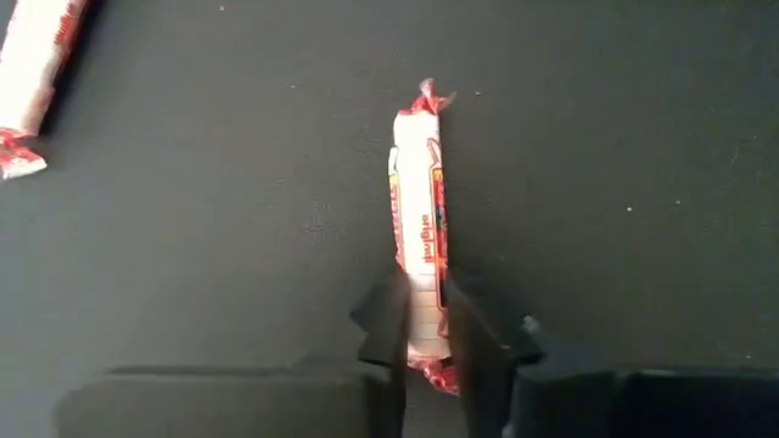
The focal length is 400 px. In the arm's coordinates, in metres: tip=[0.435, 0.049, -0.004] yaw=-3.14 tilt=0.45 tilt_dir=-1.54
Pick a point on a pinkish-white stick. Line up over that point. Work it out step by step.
Pinkish-white stick: pixel (419, 248)
Going straight down, the gripper lands at: (428, 291)
Gap right in the image ≈ -0.003 m
Gap up in the image ≈ 0.011 m
Image right, in the arm's axes = (cos(yaw), sin(yaw)) = (cos(-3.14), sin(-3.14)) = (-1.000, -0.002)
Image up, in the arm's axes = (-sin(yaw), cos(yaw)) = (0.002, -1.000)
Move = gap right × image right + gap up × image up = -0.003 × (-1.000, -0.002) + 0.011 × (0.002, -1.000) = (0.003, -0.011) m
Target = tip + move = (0.435, 0.049) + (0.003, -0.011) = (0.438, 0.038) m
Length of the move = √(0.003² + (-0.011)²) = 0.011 m
Lined up already (within 0.02 m)? 0.011 < 0.02, so yes
